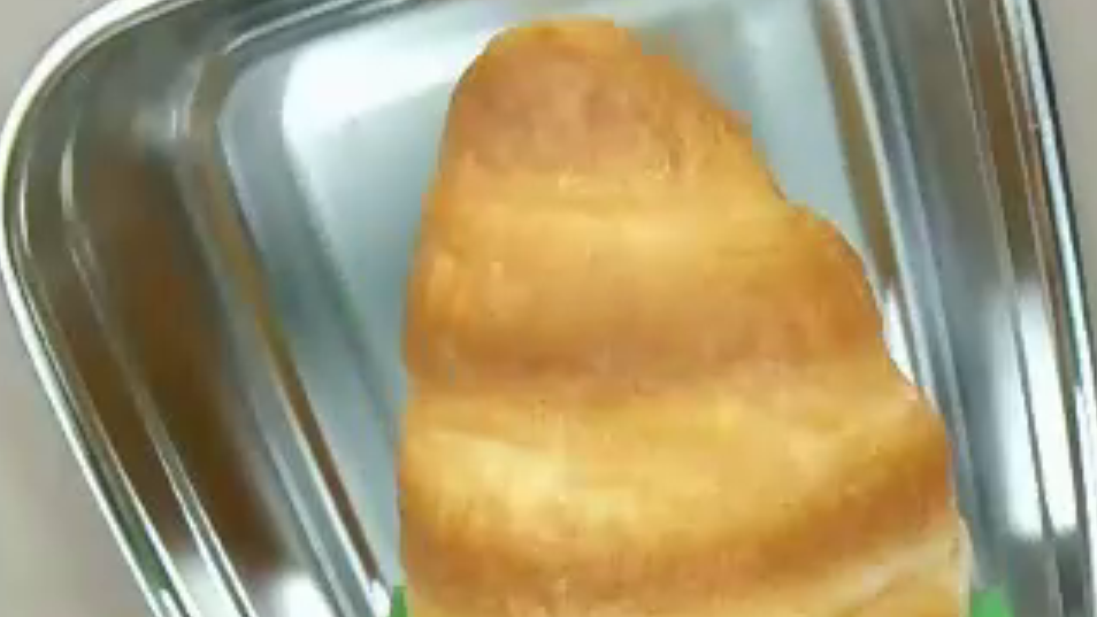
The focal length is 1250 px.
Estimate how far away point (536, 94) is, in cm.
11.8
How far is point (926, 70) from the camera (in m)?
0.20
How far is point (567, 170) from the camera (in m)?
0.12
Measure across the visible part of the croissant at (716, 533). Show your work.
Actual size ≈ 5.5 cm
Endpoints: (408, 590), (955, 490)
Size in the image = √((955 - 408)² + (590 - 490)²) = 556 px
